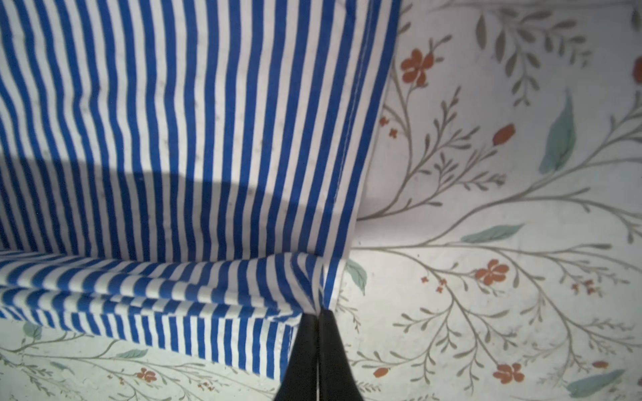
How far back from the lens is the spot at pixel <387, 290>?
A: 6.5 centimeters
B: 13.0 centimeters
B
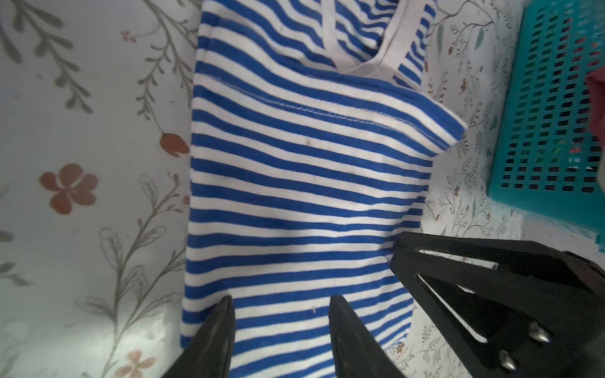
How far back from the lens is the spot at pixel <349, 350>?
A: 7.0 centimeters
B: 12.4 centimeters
A
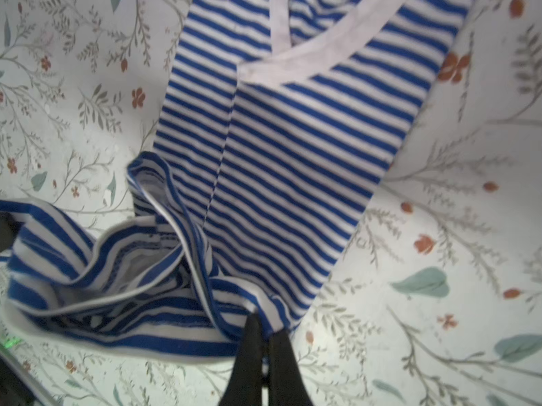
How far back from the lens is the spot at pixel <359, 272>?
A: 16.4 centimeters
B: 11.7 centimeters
A
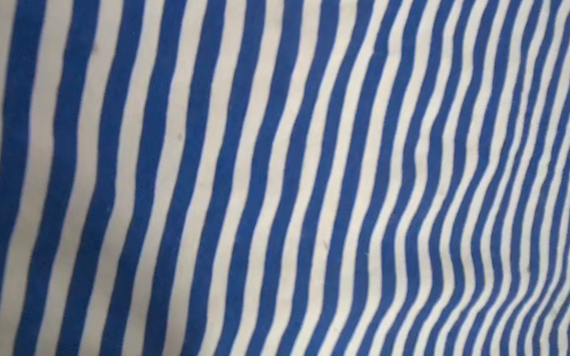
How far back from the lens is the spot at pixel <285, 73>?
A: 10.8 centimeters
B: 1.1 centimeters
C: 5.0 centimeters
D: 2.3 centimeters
A
